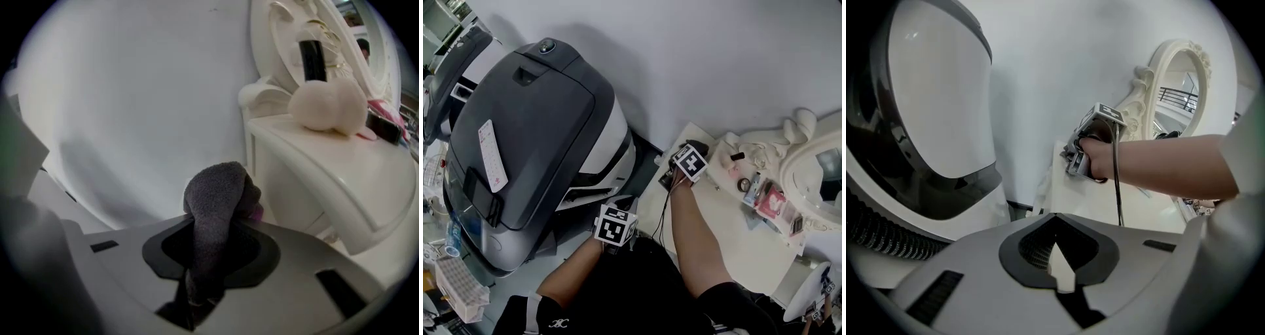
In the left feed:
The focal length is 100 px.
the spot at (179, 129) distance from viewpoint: 14.5cm
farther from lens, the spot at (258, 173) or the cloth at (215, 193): the spot at (258, 173)
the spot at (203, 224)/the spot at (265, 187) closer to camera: the spot at (203, 224)
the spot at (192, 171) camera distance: 19.0cm
